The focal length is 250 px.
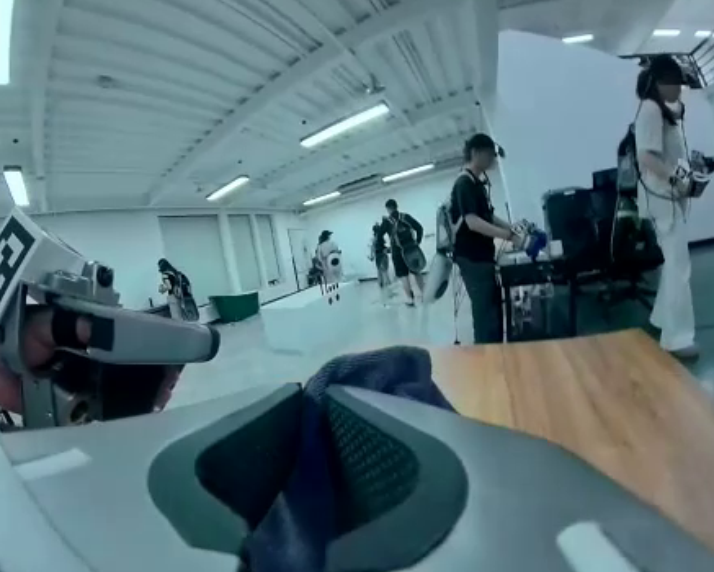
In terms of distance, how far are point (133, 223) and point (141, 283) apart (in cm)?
115.0

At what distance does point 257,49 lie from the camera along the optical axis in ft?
4.54

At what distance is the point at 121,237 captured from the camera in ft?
10.38

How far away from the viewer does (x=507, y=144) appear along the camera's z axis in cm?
250.8

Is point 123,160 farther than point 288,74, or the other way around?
point 123,160

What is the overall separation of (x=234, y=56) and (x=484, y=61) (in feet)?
7.57

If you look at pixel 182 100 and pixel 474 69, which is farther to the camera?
pixel 474 69

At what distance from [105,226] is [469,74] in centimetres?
601.5

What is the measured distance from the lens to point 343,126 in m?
2.56

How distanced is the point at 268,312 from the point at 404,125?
331.0 centimetres

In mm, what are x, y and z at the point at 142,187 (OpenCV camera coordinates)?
(-3576, -1622, 3019)

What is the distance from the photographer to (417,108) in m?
3.02

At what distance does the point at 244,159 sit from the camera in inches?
133.22

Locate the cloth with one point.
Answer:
[294, 505]

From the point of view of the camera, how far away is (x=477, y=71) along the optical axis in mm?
1958

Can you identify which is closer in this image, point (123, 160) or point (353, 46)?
point (353, 46)

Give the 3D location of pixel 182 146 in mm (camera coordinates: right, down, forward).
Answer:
(-2229, -1793, 2395)

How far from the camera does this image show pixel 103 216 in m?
2.84
